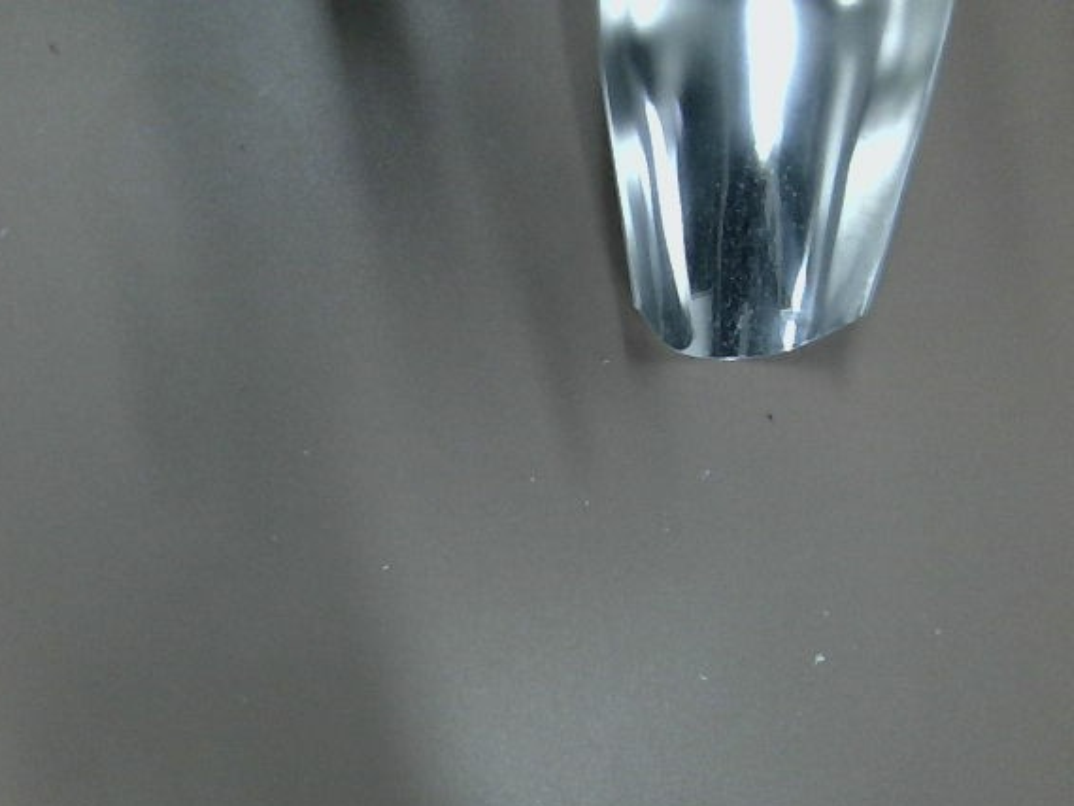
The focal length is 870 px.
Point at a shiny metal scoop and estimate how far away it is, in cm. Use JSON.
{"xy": [737, 189], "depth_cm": 25.2}
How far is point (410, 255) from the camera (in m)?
0.276
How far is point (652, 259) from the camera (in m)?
0.262
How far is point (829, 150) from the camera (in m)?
0.247
